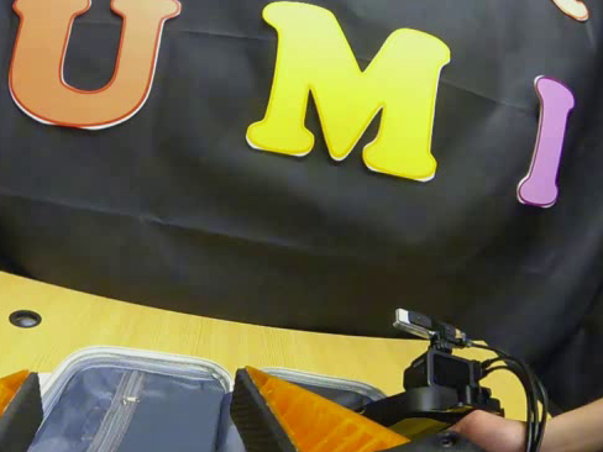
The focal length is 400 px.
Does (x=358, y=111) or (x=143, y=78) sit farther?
(x=358, y=111)

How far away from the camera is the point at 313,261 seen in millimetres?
705

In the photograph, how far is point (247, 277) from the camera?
69.9cm

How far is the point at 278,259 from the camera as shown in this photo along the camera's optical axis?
0.693 meters

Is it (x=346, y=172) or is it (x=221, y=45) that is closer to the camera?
(x=221, y=45)

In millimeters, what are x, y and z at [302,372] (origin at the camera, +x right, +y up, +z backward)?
(14, -217, -498)

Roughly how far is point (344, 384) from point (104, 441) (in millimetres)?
314

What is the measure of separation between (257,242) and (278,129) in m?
0.217

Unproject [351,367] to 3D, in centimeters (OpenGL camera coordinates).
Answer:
(10.8, -28.2, -67.9)

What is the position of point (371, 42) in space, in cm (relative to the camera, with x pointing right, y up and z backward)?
(15.0, 35.0, -62.6)

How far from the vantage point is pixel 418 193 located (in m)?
0.712

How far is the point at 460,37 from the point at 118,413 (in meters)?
0.882

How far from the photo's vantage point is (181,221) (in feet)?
2.096

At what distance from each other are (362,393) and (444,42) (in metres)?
0.680

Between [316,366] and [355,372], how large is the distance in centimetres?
7.6

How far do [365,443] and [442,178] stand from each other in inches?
27.03

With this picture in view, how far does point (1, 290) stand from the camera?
1.713ft

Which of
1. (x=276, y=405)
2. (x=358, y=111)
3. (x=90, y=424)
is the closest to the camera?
(x=276, y=405)

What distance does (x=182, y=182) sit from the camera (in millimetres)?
623

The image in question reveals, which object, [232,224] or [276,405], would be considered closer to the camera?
[276,405]

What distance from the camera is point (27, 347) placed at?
0.429m

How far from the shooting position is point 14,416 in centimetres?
8.5

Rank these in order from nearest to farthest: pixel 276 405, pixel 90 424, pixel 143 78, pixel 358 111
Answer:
pixel 276 405, pixel 90 424, pixel 143 78, pixel 358 111
